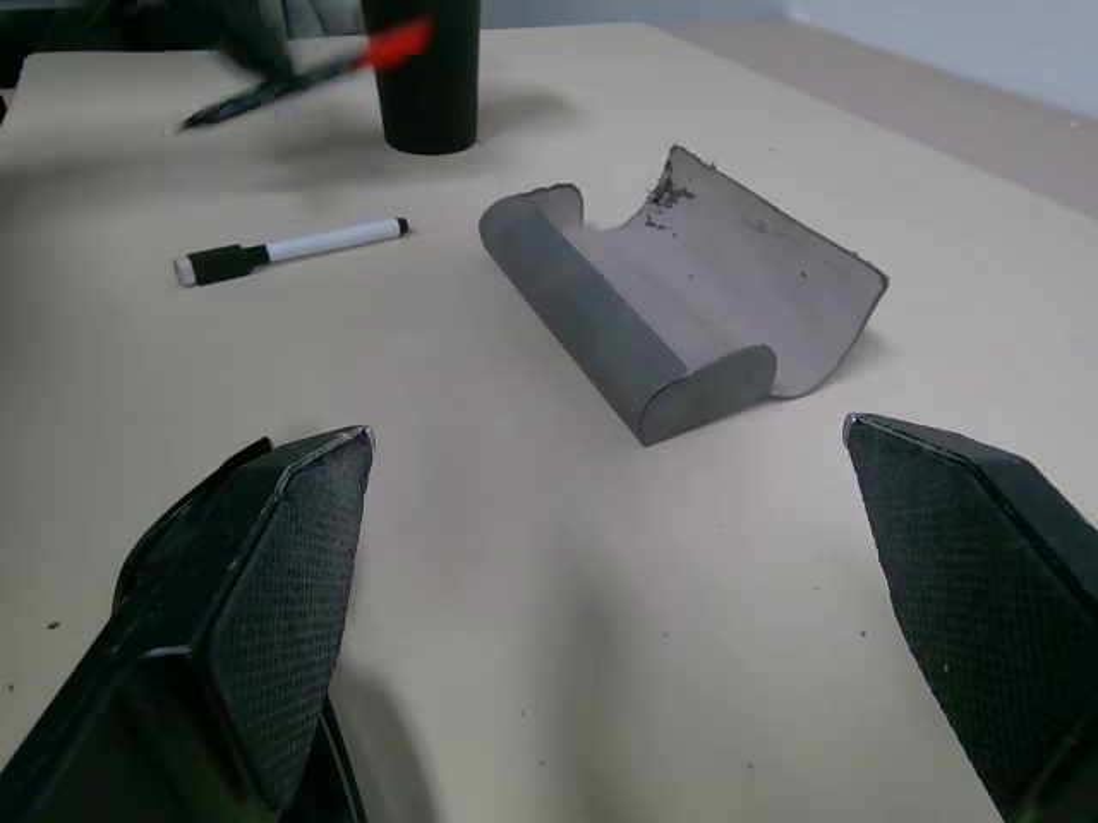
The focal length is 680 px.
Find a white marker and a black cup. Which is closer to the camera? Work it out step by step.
White marker: at (208, 266), depth ≈ 28.0 cm
Black cup: at (433, 112), depth ≈ 37.7 cm
Compare the depths: 28.0 < 37.7
Answer: white marker
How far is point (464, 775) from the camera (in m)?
0.146
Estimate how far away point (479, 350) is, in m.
0.265
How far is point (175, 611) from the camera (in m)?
0.058
